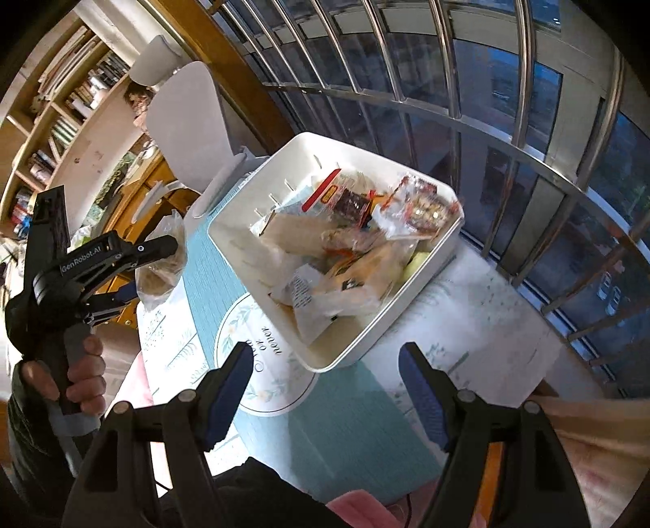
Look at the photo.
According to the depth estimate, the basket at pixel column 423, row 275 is 24.3 cm from the camera.
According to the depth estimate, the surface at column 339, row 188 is 32.6 cm from the camera.
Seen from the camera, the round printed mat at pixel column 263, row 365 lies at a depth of 34.2 cm.
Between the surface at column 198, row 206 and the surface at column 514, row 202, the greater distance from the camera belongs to the surface at column 198, row 206.
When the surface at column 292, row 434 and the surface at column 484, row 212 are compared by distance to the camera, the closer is the surface at column 292, row 434.
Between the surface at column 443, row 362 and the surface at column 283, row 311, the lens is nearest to the surface at column 443, row 362.
